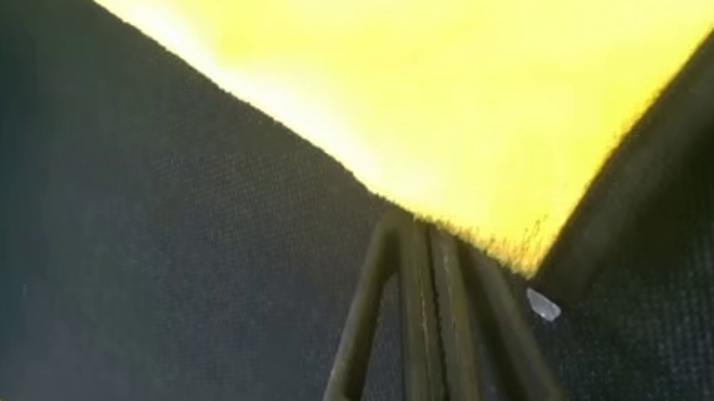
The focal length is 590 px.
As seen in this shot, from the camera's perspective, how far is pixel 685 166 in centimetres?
11.1

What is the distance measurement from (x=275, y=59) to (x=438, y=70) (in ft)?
0.15

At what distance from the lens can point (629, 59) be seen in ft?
0.34

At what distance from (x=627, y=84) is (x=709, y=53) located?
0.044 ft

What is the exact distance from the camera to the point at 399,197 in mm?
127

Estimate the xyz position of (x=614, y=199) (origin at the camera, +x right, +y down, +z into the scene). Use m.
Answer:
(0.049, 0.000, 0.110)

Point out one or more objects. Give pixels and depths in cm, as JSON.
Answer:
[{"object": "yellow towel", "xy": [439, 46], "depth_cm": 12.6}]

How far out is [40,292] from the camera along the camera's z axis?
25.3 cm

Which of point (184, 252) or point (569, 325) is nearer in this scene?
point (569, 325)

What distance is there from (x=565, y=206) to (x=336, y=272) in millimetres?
73

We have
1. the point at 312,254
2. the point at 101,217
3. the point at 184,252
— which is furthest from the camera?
the point at 101,217

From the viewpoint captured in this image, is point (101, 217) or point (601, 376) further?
point (101, 217)

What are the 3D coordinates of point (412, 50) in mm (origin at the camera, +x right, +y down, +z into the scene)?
(12, -32, 129)

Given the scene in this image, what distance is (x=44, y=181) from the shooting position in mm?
235

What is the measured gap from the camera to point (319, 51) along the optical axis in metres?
0.14

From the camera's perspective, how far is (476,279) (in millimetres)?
105

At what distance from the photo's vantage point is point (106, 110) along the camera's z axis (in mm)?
207

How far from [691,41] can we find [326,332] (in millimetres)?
115
